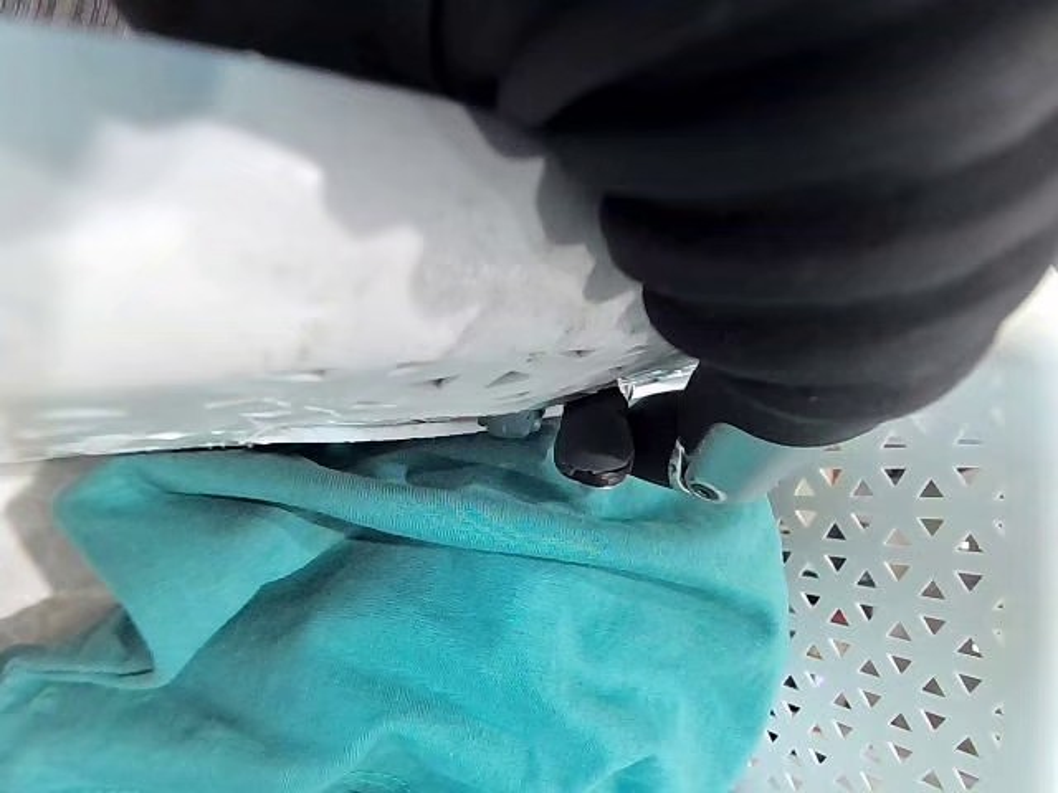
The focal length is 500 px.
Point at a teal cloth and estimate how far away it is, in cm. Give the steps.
Position in the image: (381, 645)
Endpoints: (123, 608), (786, 608)
Size in the image = 786 - 123 = 663 px
Real size ≈ 14.5 cm
Distance from the camera = focal length · real size / size in the image = 500 · 14.5 / 663 = 10.9 cm
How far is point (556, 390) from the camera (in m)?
0.098
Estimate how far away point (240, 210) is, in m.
0.043
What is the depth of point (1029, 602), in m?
0.127
